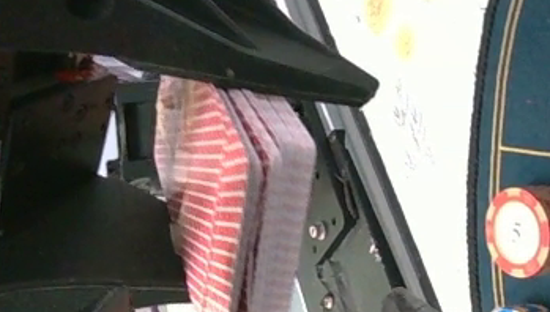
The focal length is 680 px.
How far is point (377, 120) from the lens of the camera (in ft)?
1.465

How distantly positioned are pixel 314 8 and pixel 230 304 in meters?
0.404

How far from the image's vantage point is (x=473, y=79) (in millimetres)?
359

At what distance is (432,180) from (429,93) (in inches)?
1.94

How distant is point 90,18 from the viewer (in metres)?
0.146

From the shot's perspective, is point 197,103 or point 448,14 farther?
point 448,14

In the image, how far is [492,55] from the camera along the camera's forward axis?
33.8 cm

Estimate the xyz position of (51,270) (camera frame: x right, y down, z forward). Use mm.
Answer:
(-62, 32, 185)

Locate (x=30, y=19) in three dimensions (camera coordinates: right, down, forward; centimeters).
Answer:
(-4.9, -2.7, 13.8)

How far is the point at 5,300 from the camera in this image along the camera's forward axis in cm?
17.4

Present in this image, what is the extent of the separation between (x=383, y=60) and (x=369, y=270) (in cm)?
13.8

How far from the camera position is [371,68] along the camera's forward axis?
453 millimetres

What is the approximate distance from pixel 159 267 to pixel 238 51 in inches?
2.86

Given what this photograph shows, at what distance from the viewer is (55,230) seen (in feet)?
0.662

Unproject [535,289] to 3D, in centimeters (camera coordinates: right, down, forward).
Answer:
(12.0, 6.2, 31.3)

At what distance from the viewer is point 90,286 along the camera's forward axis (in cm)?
18.6

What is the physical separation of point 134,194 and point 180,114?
0.144ft

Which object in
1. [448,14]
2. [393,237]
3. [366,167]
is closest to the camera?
[448,14]

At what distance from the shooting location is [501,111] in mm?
333

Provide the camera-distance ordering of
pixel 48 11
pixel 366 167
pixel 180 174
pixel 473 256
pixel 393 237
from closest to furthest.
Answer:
pixel 48 11, pixel 180 174, pixel 473 256, pixel 393 237, pixel 366 167

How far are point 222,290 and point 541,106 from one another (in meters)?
0.204

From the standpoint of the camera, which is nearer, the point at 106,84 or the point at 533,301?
the point at 106,84

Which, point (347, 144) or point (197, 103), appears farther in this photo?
point (347, 144)
